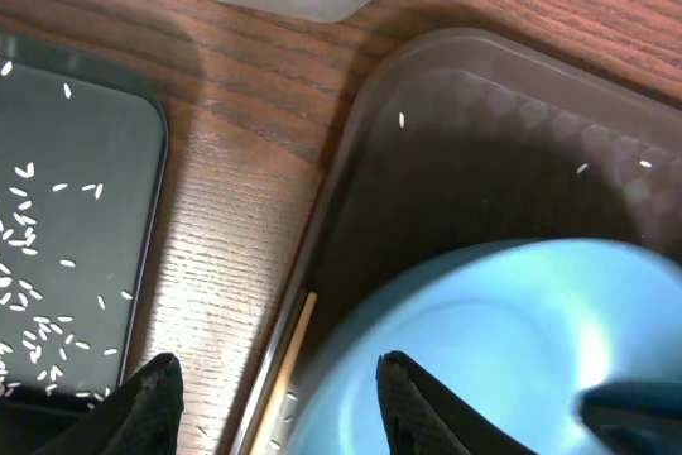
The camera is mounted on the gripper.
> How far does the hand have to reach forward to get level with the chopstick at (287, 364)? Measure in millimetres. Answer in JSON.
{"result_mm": 91}
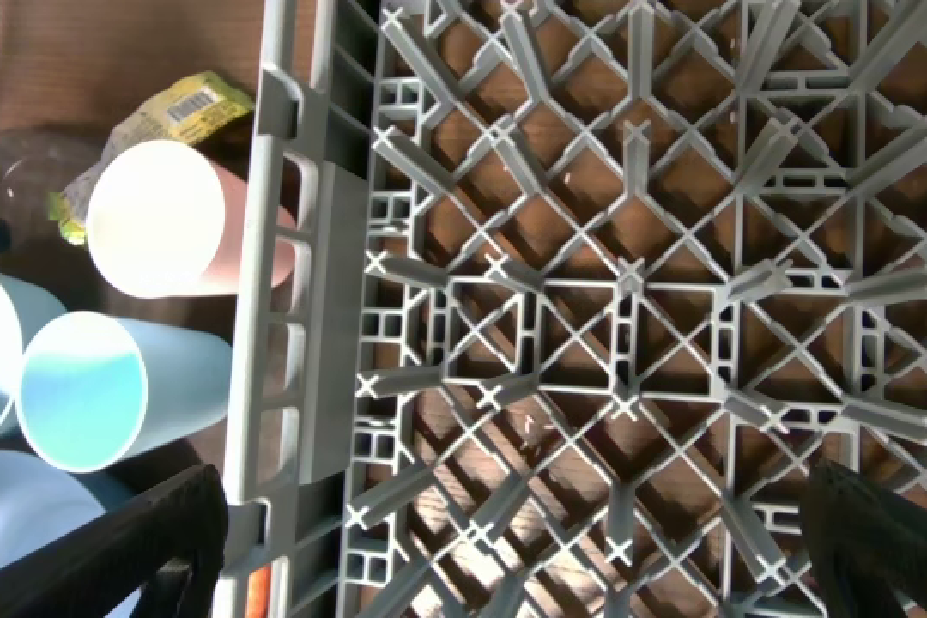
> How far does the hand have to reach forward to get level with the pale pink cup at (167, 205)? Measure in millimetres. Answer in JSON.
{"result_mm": 189}
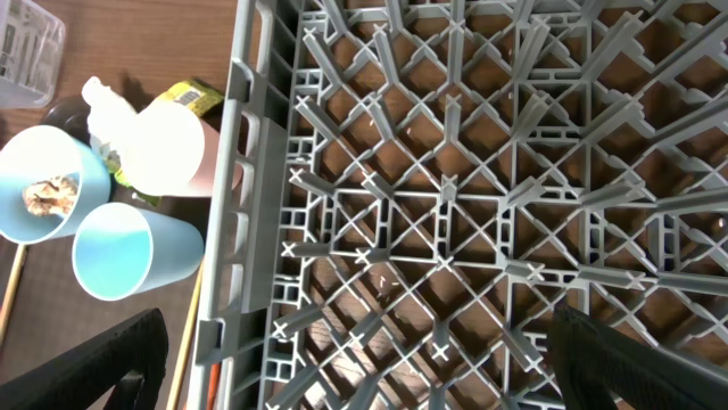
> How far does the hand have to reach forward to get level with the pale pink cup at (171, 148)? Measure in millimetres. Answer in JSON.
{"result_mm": 212}
